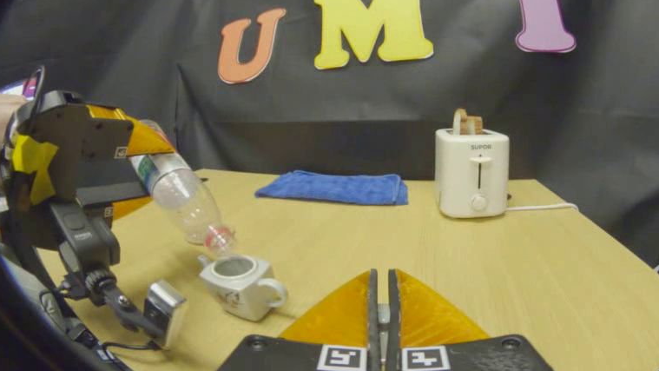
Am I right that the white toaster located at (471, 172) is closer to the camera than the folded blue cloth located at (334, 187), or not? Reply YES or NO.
YES
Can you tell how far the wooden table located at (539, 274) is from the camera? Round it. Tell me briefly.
Somewhere near 24 centimetres.
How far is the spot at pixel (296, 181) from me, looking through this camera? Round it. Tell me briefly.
Roughly 71 centimetres from the viewpoint.
